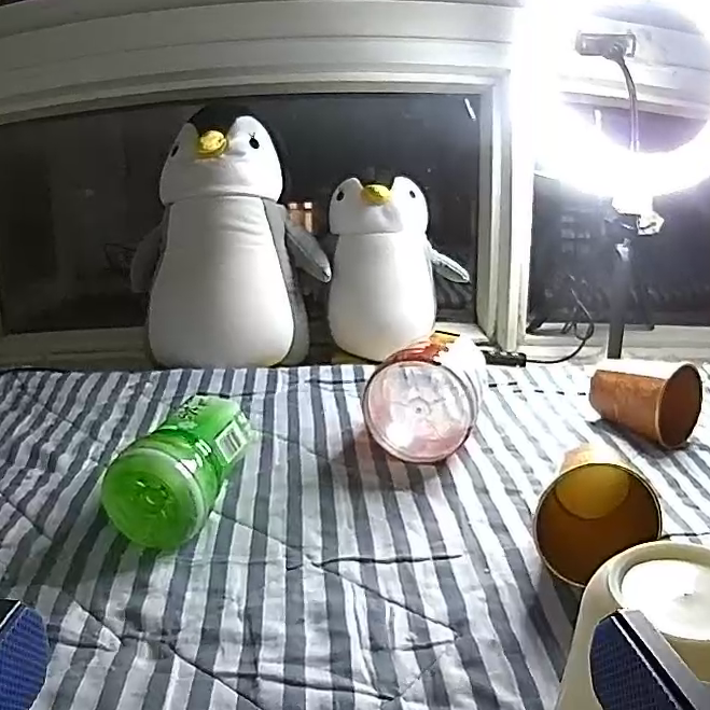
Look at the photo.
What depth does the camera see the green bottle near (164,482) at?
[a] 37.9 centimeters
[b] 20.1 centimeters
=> a
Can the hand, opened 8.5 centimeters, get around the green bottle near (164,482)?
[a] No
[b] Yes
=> b
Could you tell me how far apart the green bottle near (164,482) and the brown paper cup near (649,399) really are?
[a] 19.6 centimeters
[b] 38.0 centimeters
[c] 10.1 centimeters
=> b
